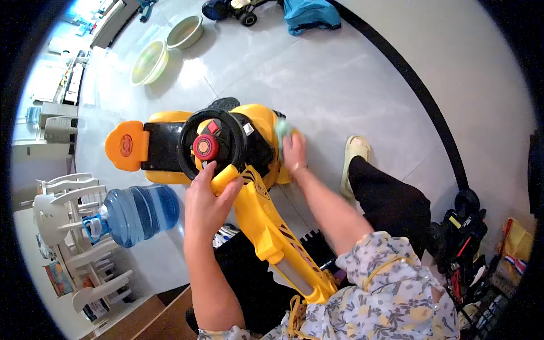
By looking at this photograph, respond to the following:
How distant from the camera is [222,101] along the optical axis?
25.65 inches

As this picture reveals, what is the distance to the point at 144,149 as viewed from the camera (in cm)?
50.0

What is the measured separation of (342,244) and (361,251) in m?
0.065

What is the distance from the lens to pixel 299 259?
0.265 m

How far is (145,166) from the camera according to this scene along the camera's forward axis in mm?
516

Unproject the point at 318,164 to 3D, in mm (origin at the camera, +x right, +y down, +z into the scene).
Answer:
(166, -43, 676)

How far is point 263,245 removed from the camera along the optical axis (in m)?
0.248

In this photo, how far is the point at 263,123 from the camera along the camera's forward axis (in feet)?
1.631

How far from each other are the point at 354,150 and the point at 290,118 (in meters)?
0.287

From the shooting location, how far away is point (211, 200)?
0.236m

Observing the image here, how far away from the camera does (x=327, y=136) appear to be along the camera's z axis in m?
0.661

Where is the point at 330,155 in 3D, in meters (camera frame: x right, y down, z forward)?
(0.213, -0.076, 0.663)

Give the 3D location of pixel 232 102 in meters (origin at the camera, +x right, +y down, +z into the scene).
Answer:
(-0.180, -0.298, 0.655)

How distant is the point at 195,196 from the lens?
22.7 centimetres
